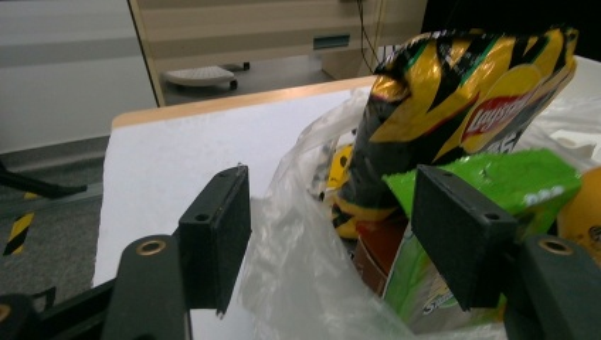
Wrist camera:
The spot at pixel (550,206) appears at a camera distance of 6.4 inches.
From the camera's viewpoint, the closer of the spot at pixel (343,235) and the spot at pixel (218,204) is the spot at pixel (218,204).
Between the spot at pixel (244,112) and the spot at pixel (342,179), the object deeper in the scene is the spot at pixel (244,112).
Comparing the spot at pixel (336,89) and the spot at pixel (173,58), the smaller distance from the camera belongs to the spot at pixel (336,89).
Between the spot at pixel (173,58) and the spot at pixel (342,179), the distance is 52.9 inches.
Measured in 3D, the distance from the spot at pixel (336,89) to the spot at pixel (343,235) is 15.0 inches.
